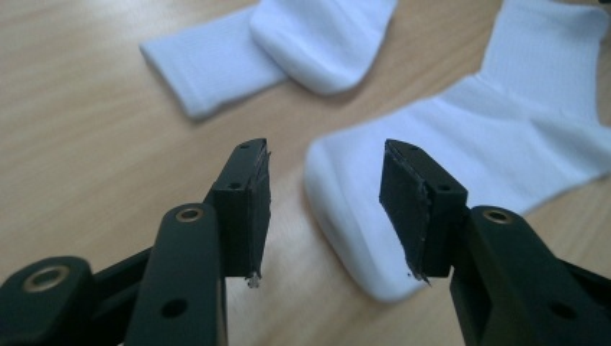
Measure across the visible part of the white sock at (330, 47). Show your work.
Physical span ≈ 7.8 cm
Edge pixels: (261, 47), (379, 47)
Span in the image = 379 - 261 = 118 px
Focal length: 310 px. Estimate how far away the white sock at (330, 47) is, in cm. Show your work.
Distance = focal length × physical span / span in the image = 310 × 7.8 / 118 = 20.5 cm
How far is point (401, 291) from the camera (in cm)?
13.6
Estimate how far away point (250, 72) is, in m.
0.19
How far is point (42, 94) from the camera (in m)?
0.18
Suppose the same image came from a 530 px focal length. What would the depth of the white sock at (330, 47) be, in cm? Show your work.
Distance = focal length × physical span / span in the image = 530 × 7.8 / 118 = 35.0 cm
